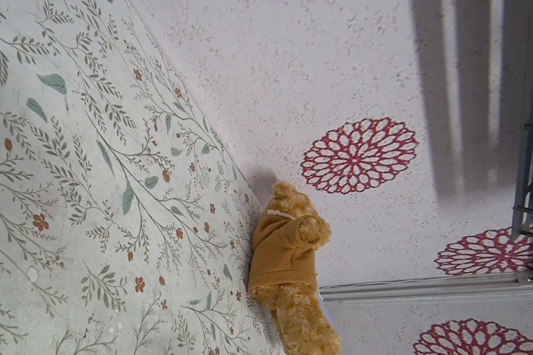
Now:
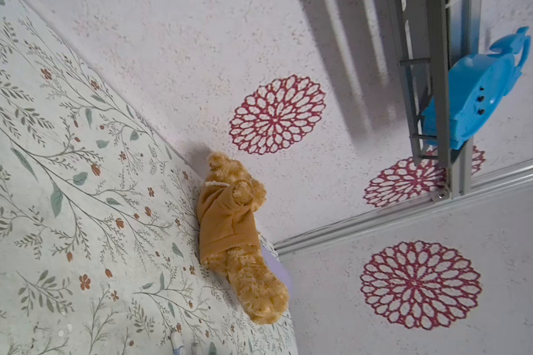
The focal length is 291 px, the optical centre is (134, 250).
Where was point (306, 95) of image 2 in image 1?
[396, 141]
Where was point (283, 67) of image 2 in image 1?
[377, 108]
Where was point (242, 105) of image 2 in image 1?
[322, 139]
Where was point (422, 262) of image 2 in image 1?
[492, 346]
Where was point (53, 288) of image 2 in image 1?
[111, 284]
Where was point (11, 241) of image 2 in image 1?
[83, 230]
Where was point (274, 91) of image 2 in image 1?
[361, 130]
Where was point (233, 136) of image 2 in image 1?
[304, 169]
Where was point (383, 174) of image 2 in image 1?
[464, 241]
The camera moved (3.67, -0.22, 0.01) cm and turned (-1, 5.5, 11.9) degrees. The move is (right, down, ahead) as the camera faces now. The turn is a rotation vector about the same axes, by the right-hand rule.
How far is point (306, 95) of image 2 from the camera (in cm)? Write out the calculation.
Same point in image 1: (396, 141)
Lens distortion: small, but non-square pixels can throw off triangulation
Estimated depth ≈ 52.4 cm
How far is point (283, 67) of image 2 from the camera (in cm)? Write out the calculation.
Same point in image 1: (377, 108)
Lens distortion: small, but non-square pixels can throw off triangulation
Estimated depth ≈ 48.4 cm
